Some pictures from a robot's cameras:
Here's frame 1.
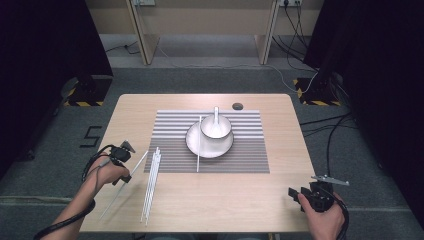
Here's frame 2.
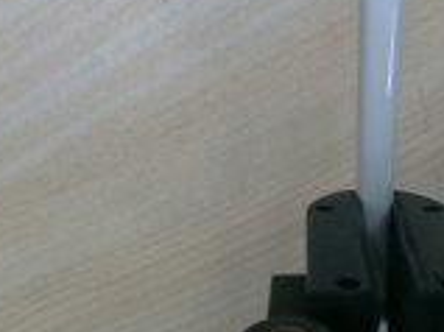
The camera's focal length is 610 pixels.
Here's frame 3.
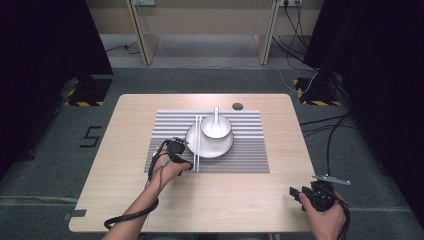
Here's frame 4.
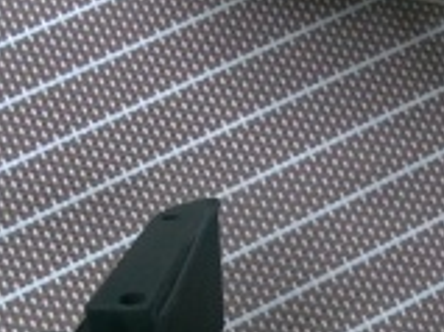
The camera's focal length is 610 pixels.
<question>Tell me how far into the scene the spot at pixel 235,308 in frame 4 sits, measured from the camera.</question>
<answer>The depth is 5.0 in.</answer>
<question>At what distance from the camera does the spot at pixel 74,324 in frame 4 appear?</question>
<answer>It's 5.1 in away.</answer>
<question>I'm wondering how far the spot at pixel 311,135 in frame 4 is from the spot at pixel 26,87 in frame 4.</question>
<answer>That's roughly 2.5 in.</answer>
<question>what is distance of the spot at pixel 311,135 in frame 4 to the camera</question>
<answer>Close to 5.2 in.</answer>
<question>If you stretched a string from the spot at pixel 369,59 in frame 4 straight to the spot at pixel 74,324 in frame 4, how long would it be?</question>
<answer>My estimate is 3.4 in.</answer>
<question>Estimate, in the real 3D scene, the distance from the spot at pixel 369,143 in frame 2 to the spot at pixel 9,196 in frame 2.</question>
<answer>My estimate is 3.8 in.</answer>
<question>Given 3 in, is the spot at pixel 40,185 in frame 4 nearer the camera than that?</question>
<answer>no</answer>
